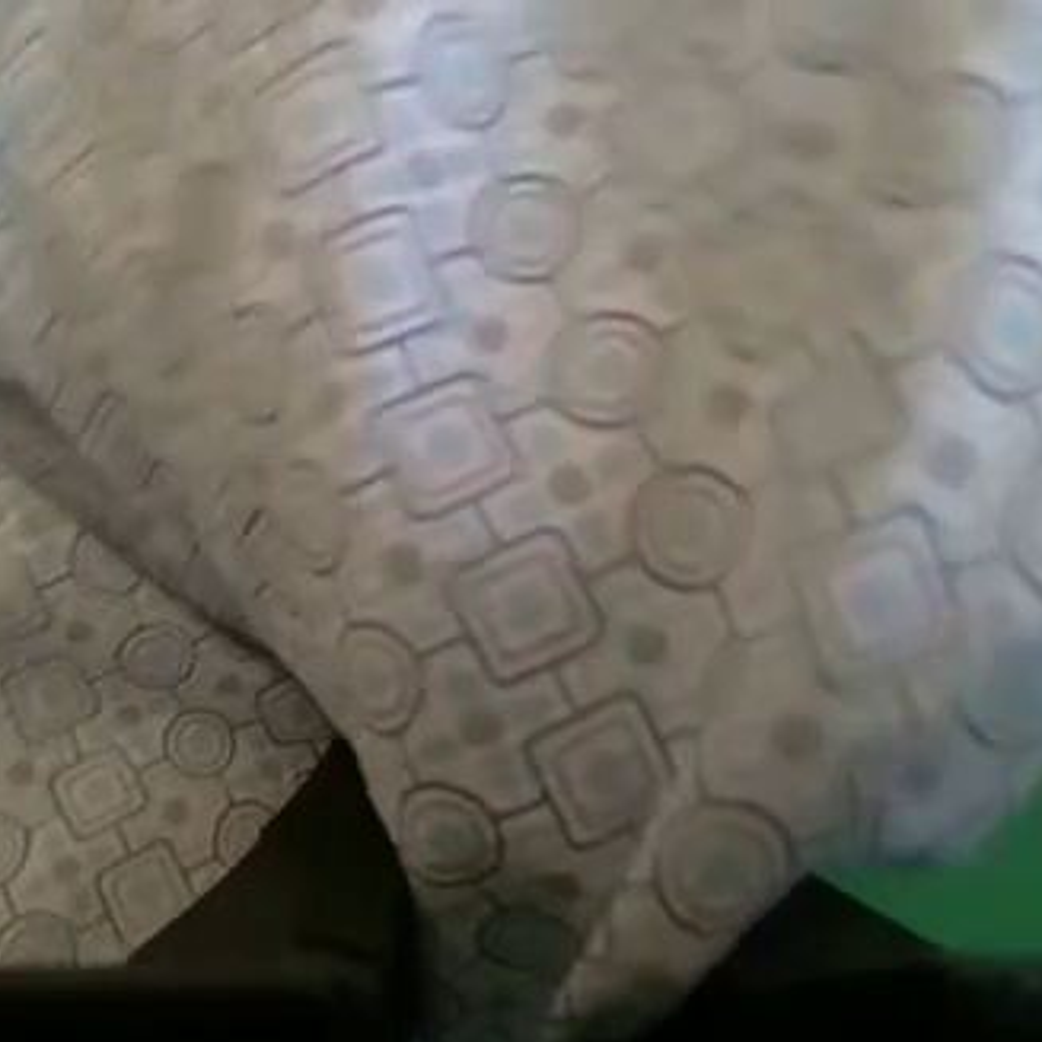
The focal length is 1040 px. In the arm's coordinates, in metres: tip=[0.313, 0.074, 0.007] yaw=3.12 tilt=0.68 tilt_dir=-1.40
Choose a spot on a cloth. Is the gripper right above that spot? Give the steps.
Cloth: pixel (556, 403)
Spot straight below the gripper: (485, 753)
Error right in the picture ≈ 0.009 m
Error up in the picture ≈ 0.021 m
Picture right, in the arm's axes = (cos(yaw), sin(yaw)) = (cos(3.12), sin(3.12)) = (-1.000, 0.022)
Picture up, in the arm's axes = (-sin(yaw), cos(yaw)) = (-0.022, -1.000)
Move = error right · picture right + error up · picture up = 0.009 · (-1.000, 0.022) + 0.021 · (-0.022, -1.000) = (-0.009, -0.021) m
Target = tip + move = (0.313, 0.074) + (-0.009, -0.021) = (0.304, 0.053) m
Length of the move = √((-0.009)² + (-0.021)²) = 0.023 m
Lined up (within 0.02 m)? 0.023 ≥ 0.02, so no
